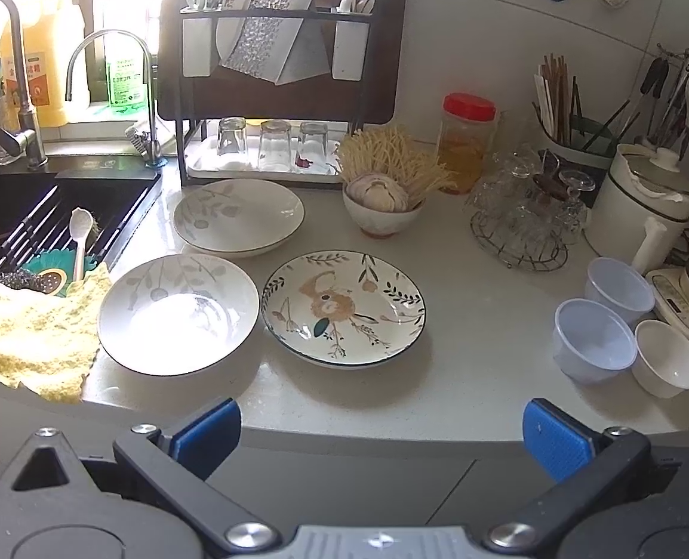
Any idea how far the point at (410, 235) is from the point at (571, 141)?
(a) 14.9 inches
(b) 49.5 inches
(c) 27.1 inches
Answer:
a
Say the depth of the point at (410, 235).
(a) 40.3 inches
(b) 26.4 inches
Answer:
b
What's the z-distance of the point at (157, 481) from the camera?
(a) 4.8 inches
(b) 2.8 inches
Answer:
b
